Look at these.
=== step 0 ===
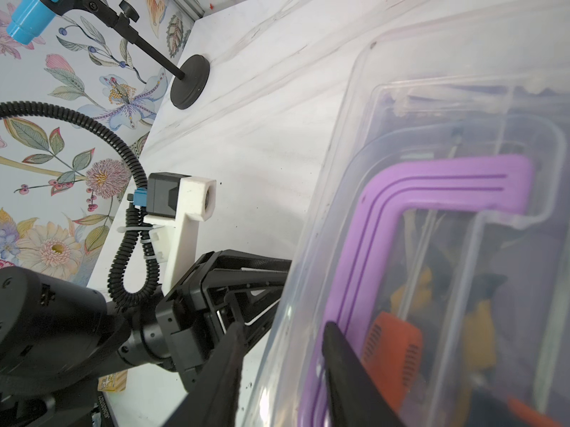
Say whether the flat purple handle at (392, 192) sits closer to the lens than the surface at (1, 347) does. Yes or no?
yes
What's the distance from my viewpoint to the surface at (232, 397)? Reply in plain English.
Looking through the camera, the surface at (232, 397) is about 3.1 inches away.
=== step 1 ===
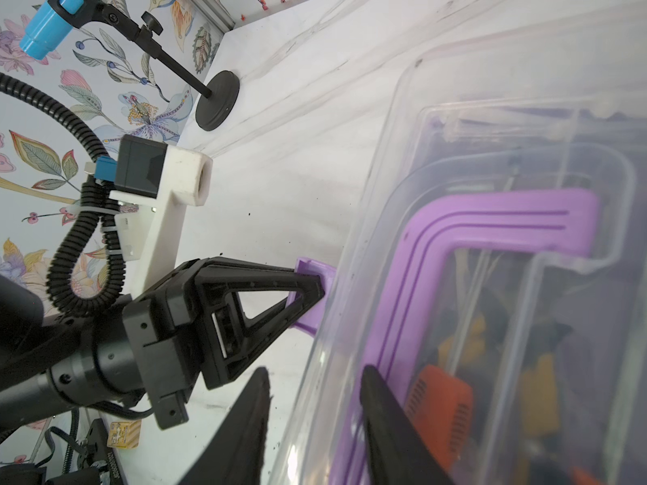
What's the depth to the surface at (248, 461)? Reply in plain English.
From where the picture was taken, the surface at (248, 461) is about 2.7 inches away.
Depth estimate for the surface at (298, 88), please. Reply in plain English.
The surface at (298, 88) sits 14.7 inches from the camera.
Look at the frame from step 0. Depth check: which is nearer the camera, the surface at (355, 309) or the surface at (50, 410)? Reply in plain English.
Between the surface at (50, 410) and the surface at (355, 309), the nearer to the camera turns out to be the surface at (355, 309).
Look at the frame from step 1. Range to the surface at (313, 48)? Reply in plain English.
The surface at (313, 48) lies at roughly 14.9 inches from the camera.
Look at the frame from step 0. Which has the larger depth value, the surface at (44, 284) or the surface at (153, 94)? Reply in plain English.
Measured from the camera, the farther of the surface at (44, 284) and the surface at (153, 94) is the surface at (153, 94).
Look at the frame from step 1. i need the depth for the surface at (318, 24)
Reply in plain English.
The surface at (318, 24) has a depth from the camera of 15.2 inches.
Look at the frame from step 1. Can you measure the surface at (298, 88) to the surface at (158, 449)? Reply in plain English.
From the surface at (298, 88) to the surface at (158, 449) it is 18.9 inches.
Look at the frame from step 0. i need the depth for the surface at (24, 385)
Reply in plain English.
The depth of the surface at (24, 385) is 5.4 inches.
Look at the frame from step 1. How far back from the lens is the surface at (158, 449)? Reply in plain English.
Relative to the camera, the surface at (158, 449) sits at a depth of 13.6 inches.
